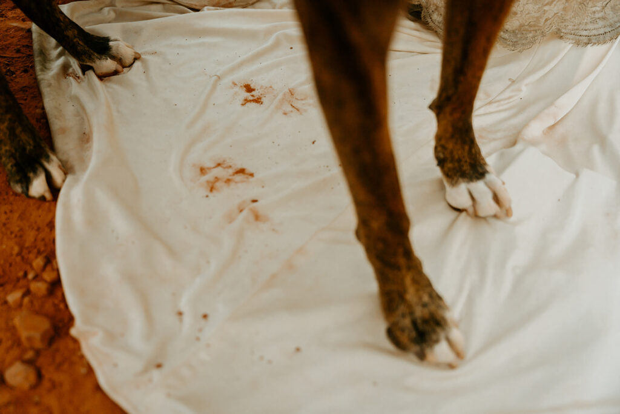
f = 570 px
[request] The small rock at (33, 330) less wide than 83mm? (yes/no)
[reply] Yes.
[request] Camera distance of the small rock at (33, 330) in millimeters? Digits only.
[reply] 535
